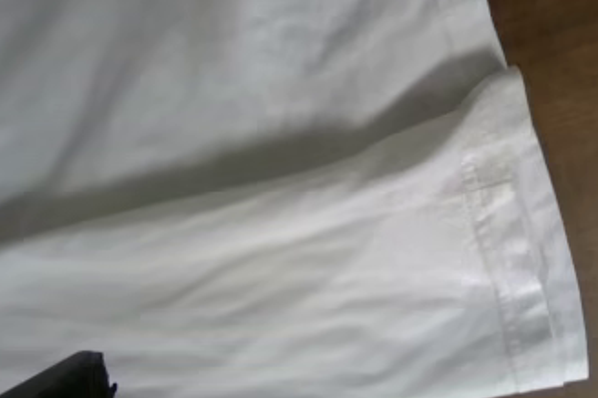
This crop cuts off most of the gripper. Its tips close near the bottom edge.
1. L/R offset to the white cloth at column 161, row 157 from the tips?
96mm left
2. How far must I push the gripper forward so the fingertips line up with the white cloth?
176mm
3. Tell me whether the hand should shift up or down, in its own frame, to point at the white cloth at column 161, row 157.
down
